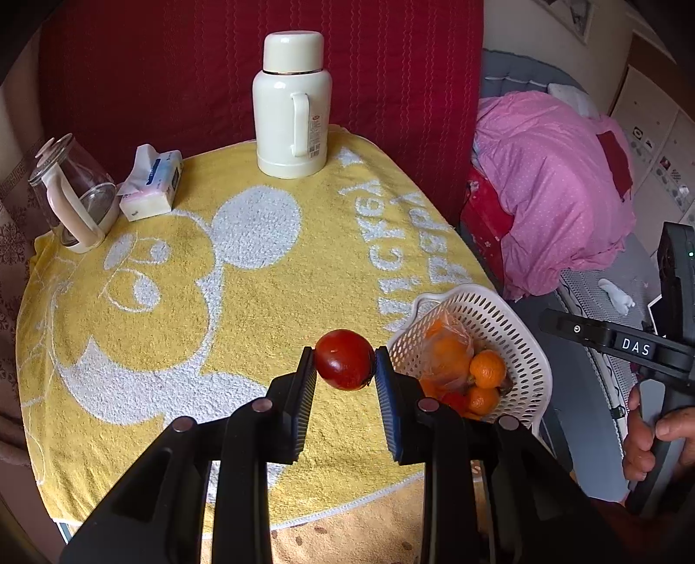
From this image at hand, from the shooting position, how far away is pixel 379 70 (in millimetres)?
709

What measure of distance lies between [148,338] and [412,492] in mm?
342

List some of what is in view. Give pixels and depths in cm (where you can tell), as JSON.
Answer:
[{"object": "tissue pack", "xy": [150, 187], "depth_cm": 31.9}, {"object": "red round fruit", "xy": [344, 365], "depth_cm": 10.9}, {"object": "cream thermos", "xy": [293, 104], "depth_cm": 28.8}, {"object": "glass kettle", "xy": [74, 195]}, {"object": "white perforated basket", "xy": [513, 323], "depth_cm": 24.6}]

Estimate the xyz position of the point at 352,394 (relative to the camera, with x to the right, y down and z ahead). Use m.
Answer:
(0.008, 0.110, 0.257)

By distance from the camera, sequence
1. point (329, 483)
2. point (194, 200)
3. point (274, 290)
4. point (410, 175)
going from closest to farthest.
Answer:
point (329, 483), point (274, 290), point (194, 200), point (410, 175)

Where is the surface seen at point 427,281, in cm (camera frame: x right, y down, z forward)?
(10.8, -0.6, 33.8)

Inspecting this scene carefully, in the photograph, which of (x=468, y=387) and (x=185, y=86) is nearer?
(x=468, y=387)

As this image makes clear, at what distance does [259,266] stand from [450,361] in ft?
0.811

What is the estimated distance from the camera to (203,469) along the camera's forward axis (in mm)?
60

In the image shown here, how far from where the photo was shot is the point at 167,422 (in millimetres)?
214

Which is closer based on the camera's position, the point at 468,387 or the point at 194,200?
the point at 468,387

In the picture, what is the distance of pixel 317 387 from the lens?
0.259m

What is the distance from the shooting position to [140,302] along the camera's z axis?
27.8 cm

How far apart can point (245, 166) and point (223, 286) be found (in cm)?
25.1

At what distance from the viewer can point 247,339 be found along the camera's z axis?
0.276 m

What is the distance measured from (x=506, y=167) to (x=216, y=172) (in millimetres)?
1154

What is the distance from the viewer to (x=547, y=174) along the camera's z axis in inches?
29.74

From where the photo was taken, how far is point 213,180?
0.402 meters
